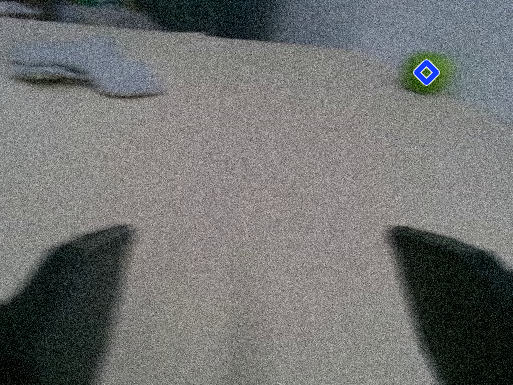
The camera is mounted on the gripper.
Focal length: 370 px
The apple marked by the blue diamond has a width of 7.7 centimetres.
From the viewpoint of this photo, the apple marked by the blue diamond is 62.7 centimetres away.
